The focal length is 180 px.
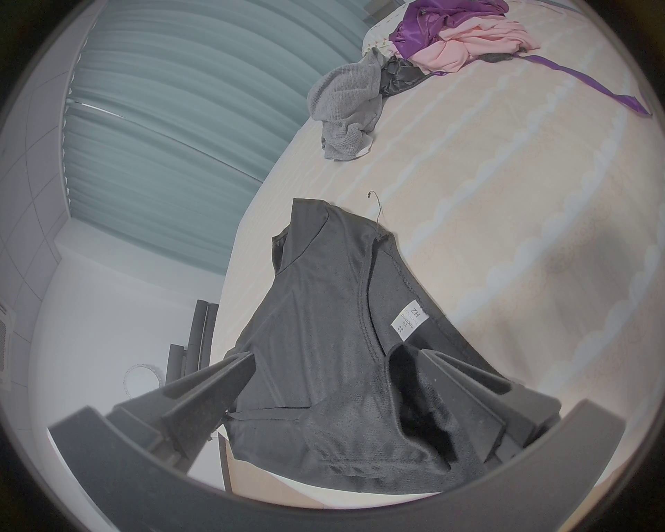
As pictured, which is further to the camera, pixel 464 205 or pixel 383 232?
pixel 383 232

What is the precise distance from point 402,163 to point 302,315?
0.820 ft

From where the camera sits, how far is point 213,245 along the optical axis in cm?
198.1

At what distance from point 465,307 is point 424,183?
133mm

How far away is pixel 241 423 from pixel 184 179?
6.326 ft

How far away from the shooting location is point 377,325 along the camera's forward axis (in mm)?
165

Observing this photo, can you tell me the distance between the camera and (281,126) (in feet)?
3.71

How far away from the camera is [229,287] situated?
818 mm

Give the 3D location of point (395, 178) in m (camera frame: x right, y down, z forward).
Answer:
(0.079, -0.110, 0.206)

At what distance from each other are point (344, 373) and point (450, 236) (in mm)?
164

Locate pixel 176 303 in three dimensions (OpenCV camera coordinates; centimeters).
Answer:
(-202.9, 48.0, 185.3)

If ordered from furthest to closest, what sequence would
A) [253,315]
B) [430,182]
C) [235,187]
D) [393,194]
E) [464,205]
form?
[235,187], [253,315], [393,194], [430,182], [464,205]

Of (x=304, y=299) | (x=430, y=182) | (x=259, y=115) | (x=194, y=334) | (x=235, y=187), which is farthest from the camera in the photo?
(x=194, y=334)

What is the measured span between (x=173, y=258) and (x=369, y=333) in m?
2.95

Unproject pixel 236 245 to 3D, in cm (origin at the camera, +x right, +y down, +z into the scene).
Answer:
(-62.1, -13.3, 108.2)

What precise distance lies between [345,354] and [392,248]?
4.68 inches

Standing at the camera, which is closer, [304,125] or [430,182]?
[430,182]

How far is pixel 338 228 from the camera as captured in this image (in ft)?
0.83

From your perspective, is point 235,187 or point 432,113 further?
point 235,187

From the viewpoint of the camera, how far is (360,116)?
273 mm

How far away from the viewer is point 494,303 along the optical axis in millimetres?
97

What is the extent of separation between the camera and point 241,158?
1267mm

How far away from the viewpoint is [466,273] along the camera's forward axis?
119 mm
